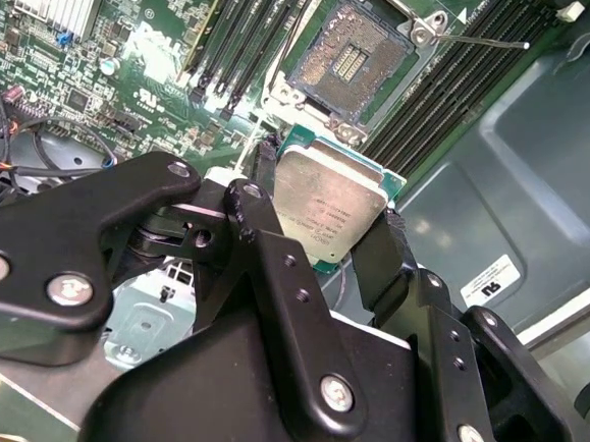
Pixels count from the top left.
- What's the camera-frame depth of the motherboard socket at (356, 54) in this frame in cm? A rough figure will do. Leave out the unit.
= 23
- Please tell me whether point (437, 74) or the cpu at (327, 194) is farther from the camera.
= point (437, 74)
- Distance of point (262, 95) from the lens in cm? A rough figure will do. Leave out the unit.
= 25
